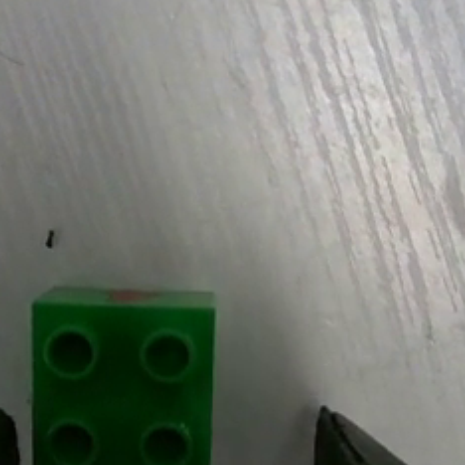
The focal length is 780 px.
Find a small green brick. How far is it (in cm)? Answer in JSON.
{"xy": [124, 360], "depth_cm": 13.3}
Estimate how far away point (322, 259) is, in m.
0.148
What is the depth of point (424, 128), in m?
0.143
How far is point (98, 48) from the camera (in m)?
0.141
